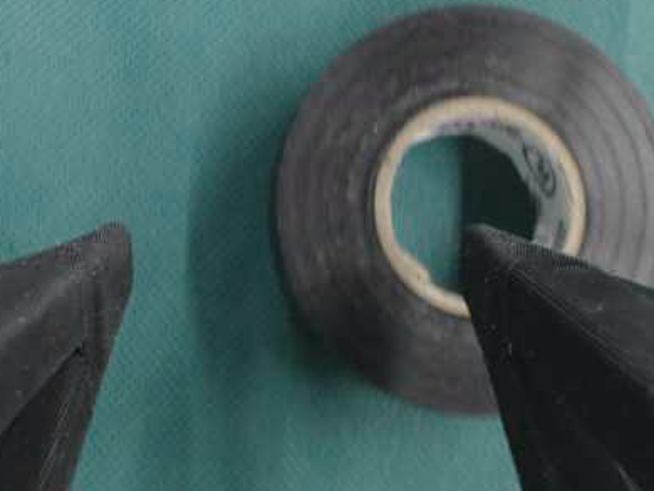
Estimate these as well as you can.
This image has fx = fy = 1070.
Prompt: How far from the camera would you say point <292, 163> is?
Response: 17.7 cm

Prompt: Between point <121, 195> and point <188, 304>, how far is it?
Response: 2.3 cm

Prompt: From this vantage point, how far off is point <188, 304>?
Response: 19.1 cm

